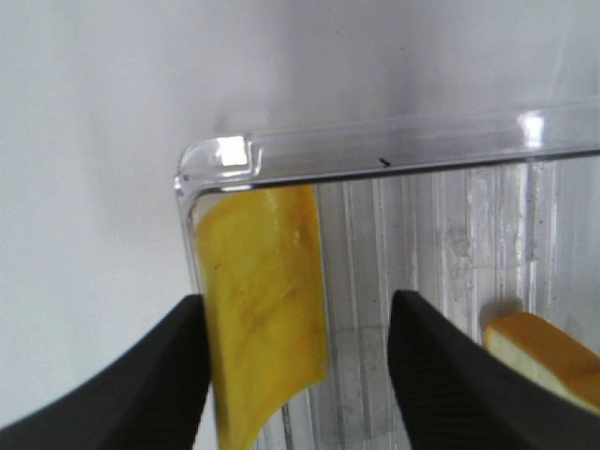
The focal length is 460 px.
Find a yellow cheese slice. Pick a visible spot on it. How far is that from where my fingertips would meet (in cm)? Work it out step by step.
Where the fingertips would meet: at (297, 326), depth ≈ 12.1 cm
Yellow cheese slice: at (257, 239), depth ≈ 15.8 cm
Forward = object depth - fingertip depth = 15.8 - 12.1 = 3.7 cm
Right of the fingertips ≈ -1.4 cm
Down from the fingertips ≈ -2.0 cm
Total distance = √(forward² + right² + down²) = √(3.7² + (-1.4)² + (-2.0)²) = 4.4 cm
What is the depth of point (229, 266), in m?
0.143
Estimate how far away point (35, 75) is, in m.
0.158
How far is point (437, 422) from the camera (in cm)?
8.8
